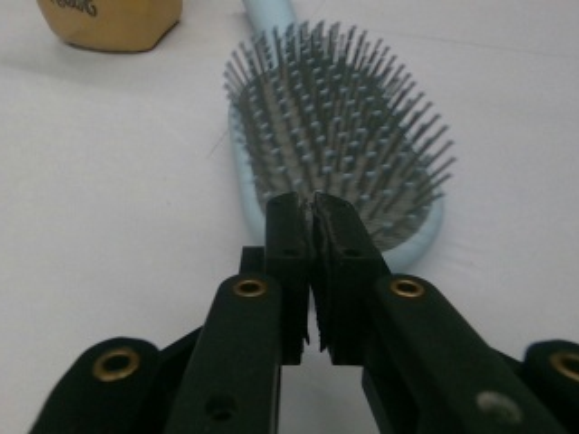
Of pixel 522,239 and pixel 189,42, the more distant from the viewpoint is pixel 189,42.
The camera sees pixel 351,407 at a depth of 11 cm.
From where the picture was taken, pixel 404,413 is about 6 cm away.
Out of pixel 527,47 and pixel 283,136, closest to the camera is pixel 283,136.
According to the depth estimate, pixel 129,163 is 17 cm from the camera.
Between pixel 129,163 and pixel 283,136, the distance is 8 cm.
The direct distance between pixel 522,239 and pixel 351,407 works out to 9 cm.
